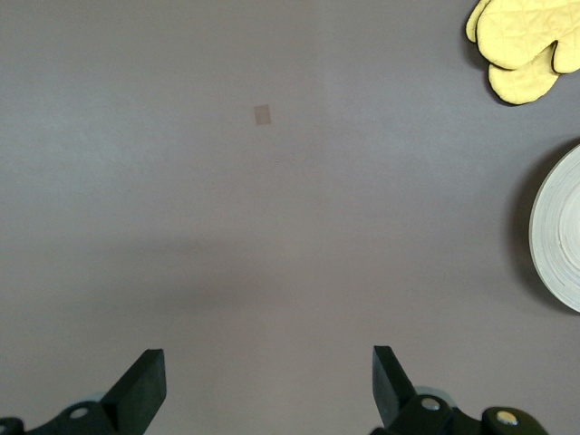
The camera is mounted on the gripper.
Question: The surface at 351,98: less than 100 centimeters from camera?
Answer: Yep.

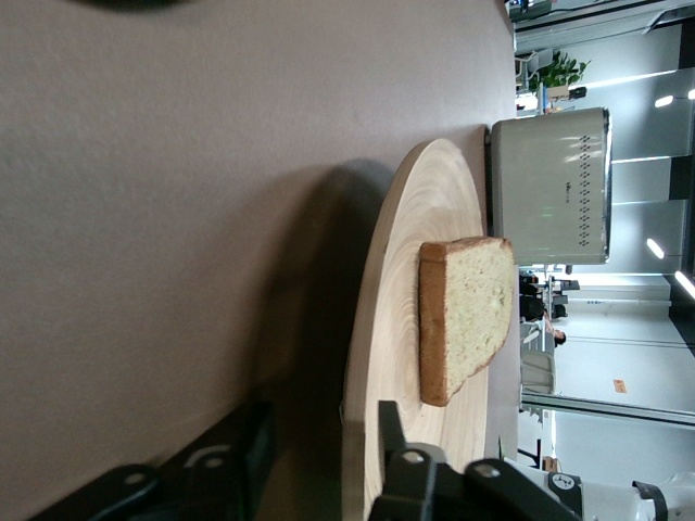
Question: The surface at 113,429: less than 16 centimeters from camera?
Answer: Yep.

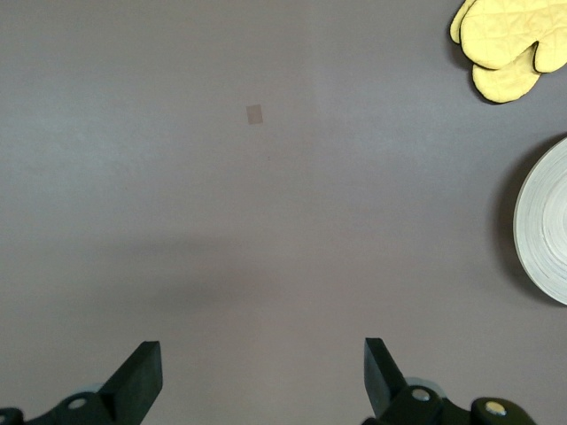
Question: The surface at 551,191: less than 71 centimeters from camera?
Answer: Yep.

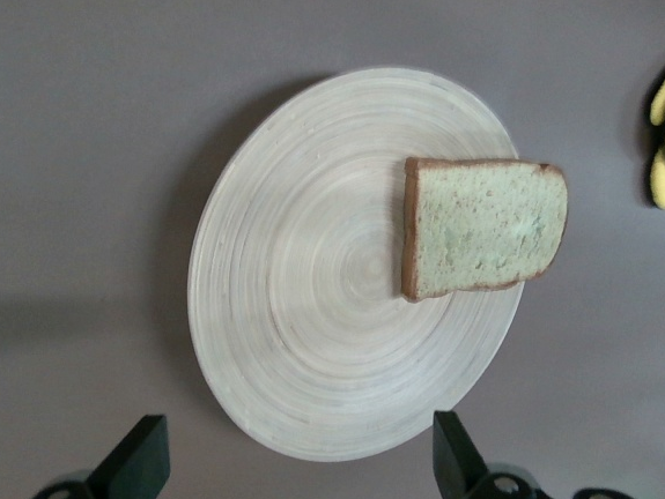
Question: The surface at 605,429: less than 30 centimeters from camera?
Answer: Nope.

